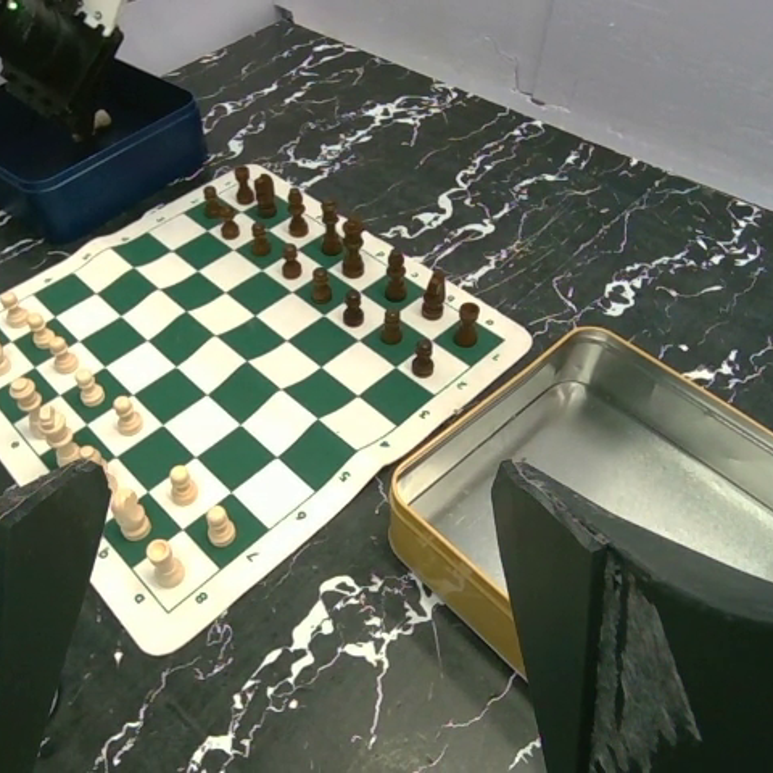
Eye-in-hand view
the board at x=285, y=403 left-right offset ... 2.0 cm to the left.
